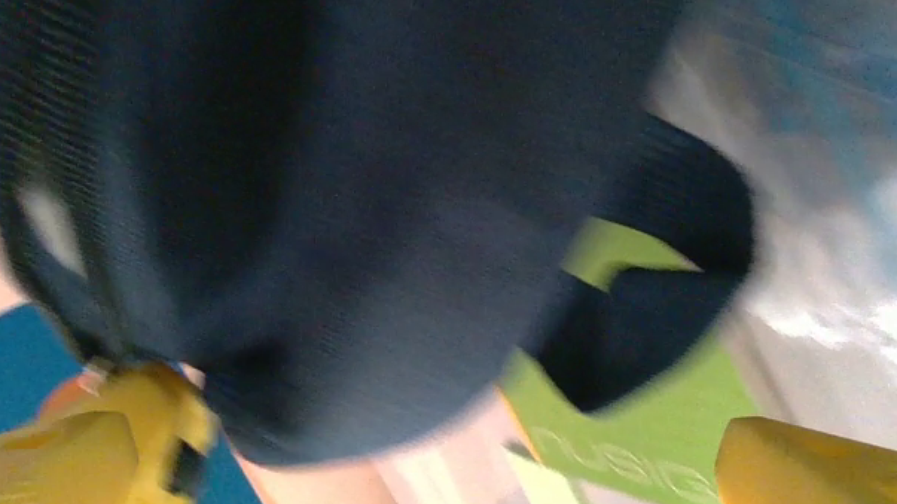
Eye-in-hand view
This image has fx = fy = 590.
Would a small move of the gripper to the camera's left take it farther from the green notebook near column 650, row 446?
Yes.

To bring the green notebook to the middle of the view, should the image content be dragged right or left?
Left.

